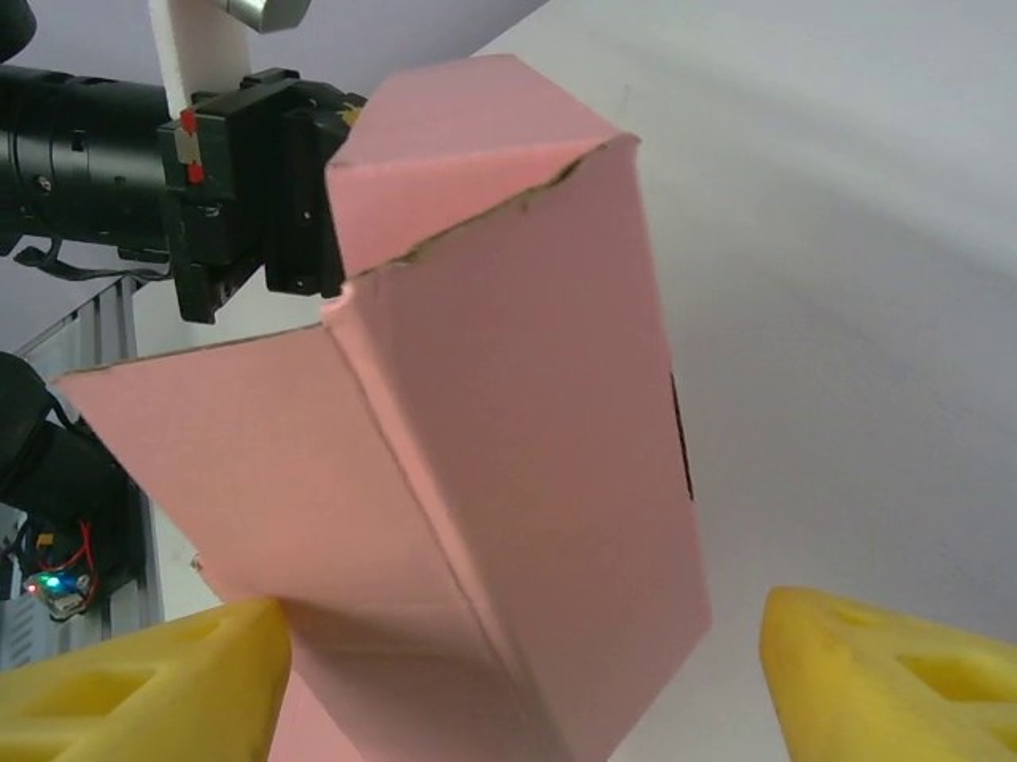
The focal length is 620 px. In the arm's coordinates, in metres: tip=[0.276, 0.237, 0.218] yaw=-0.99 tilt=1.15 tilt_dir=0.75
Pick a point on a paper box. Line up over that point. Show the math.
Paper box: at (439, 467)
Going straight down, the gripper lands at: (518, 616)
Error right in the picture ≈ 0.002 m
Error up in the picture ≈ 0.008 m
Picture right, in the arm's axes = (cos(yaw), sin(yaw)) = (cos(-0.99), sin(-0.99)) = (0.549, -0.836)
Picture up, in the arm's axes = (-sin(yaw), cos(yaw)) = (0.836, 0.549)
Move = error right × picture right + error up × picture up = 0.002 × (0.549, -0.836) + 0.008 × (0.836, 0.549) = (0.008, 0.003) m
Goal = tip + move = (0.276, 0.237) + (0.008, 0.003) = (0.284, 0.240) m
Length of the move = √(0.008² + 0.003²) = 0.009 m
Already lined up (within 0.02 m)? 0.009 < 0.02, so yes
